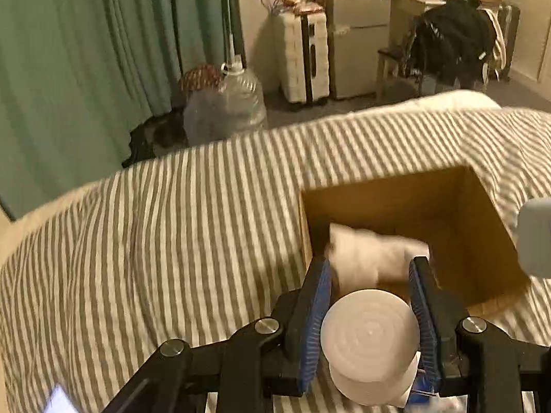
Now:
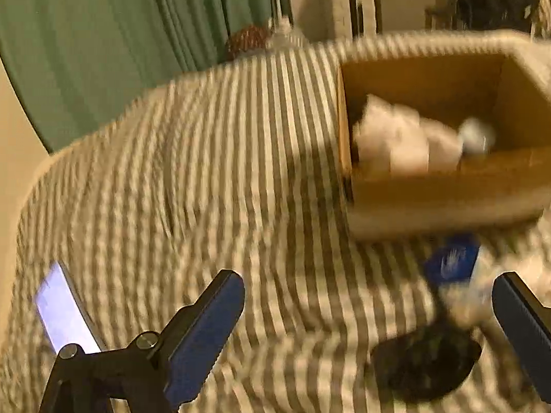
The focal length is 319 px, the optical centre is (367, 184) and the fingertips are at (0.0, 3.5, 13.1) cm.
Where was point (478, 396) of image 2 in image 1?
out of view
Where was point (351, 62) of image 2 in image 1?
[311, 189]
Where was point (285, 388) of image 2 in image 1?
out of view
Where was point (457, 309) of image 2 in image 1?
out of view
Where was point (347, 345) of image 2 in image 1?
out of view
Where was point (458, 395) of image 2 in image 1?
out of view
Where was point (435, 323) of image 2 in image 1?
out of view
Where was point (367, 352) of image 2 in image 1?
out of view
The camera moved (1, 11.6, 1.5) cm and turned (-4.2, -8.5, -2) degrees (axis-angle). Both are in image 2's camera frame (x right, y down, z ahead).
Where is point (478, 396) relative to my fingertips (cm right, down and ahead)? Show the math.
In image 1: out of view, so can't triangulate
Depth by eye ~ 18.8 cm
Right of the camera ~ 8.2 cm
Down from the camera ~ 15.7 cm
From the fingertips = (right, down, depth) - fingertips = (8.2, 15.7, 18.8) - (0.0, 3.5, 13.1) = (8.2, 12.2, 5.7) cm
Between the fingers? no
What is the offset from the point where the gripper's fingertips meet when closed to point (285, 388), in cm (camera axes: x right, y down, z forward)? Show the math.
In image 1: out of view, so can't triangulate
Depth by eye ~ 19.2 cm
Right of the camera ~ -6.0 cm
Down from the camera ~ 14.8 cm
From the fingertips = (right, down, depth) - fingertips = (-6.0, 14.8, 19.2) - (0.0, 3.5, 13.1) = (-6.0, 11.3, 6.1) cm
Between the fingers? no
